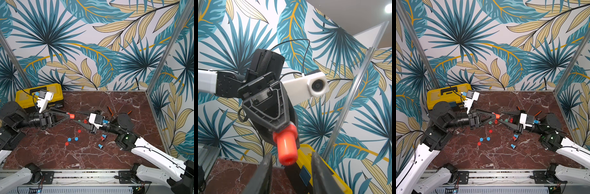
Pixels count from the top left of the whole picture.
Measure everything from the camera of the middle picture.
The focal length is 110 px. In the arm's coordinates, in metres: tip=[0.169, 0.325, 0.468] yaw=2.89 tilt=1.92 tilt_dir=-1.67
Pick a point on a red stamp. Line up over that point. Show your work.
Red stamp: pixel (286, 147)
Going straight down, the gripper lands at: (291, 157)
Gap right in the image ≈ -0.007 m
Gap up in the image ≈ 0.004 m
Image right, in the arm's axes = (cos(yaw), sin(yaw)) = (cos(2.89), sin(2.89)) = (-0.969, 0.249)
Image up, in the arm's axes = (-sin(yaw), cos(yaw)) = (-0.249, -0.969)
Move = gap right * image right + gap up * image up = -0.007 * (-0.969, 0.249) + 0.004 * (-0.249, -0.969) = (0.006, -0.006) m
Target = tip + move = (0.169, 0.325) + (0.006, -0.006) = (0.175, 0.319) m
Distance to move = sqrt(0.006^2 + (-0.006)^2) = 0.008 m
Lined up already (within 0.02 m)? 0.008 < 0.02, so yes
